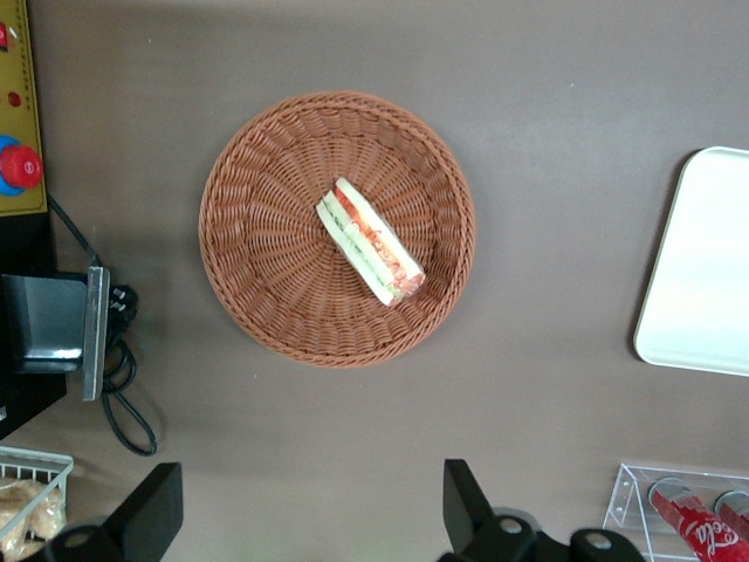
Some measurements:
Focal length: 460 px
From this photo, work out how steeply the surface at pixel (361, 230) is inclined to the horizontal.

Approx. 40°.

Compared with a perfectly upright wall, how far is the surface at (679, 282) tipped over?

Approx. 89°.

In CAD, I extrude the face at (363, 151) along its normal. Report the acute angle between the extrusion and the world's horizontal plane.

Approx. 86°.

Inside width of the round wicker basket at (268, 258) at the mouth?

Approx. 10.7 inches.

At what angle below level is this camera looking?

Approx. 77°.

